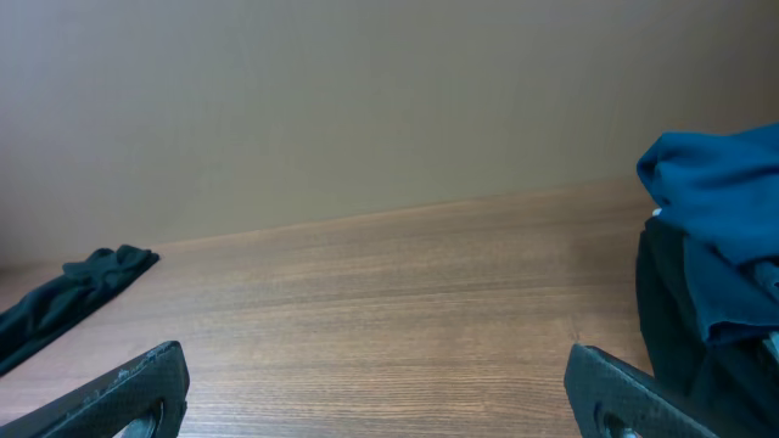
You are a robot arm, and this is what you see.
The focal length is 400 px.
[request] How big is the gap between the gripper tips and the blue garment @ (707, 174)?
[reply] I estimate 31.0 cm.
